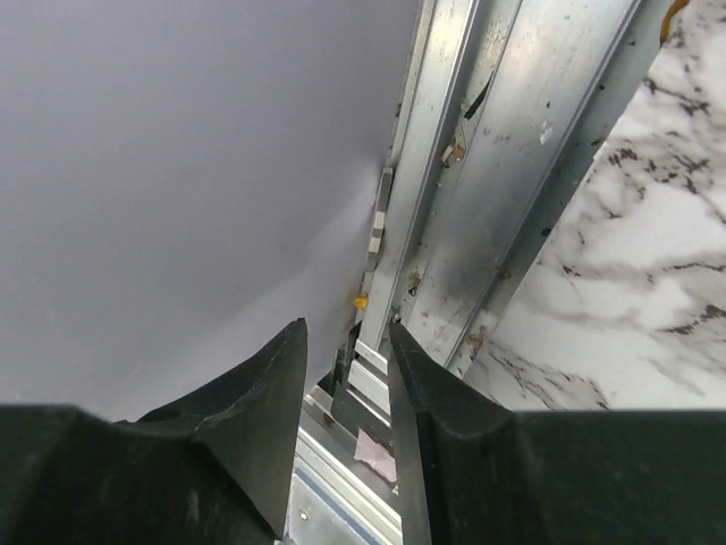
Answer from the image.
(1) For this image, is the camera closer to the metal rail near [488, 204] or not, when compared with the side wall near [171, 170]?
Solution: Nope.
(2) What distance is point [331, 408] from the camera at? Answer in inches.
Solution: 10.2 inches.
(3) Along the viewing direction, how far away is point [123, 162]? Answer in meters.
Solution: 0.080 meters.
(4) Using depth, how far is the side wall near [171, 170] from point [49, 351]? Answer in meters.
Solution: 0.045 meters.
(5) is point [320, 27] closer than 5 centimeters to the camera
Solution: Nope.
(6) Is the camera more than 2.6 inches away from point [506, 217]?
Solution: Yep.
